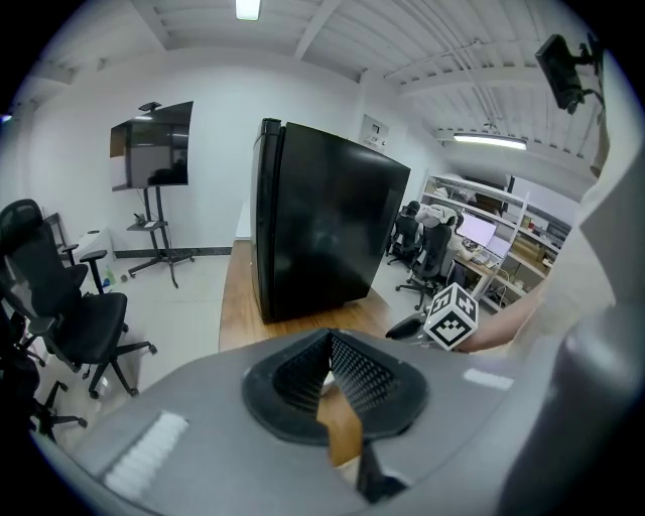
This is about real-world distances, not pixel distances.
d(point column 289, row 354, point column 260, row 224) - 26 cm
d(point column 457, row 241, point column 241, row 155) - 254 cm
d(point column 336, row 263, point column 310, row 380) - 33 cm
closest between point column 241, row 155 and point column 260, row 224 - Point column 260, row 224
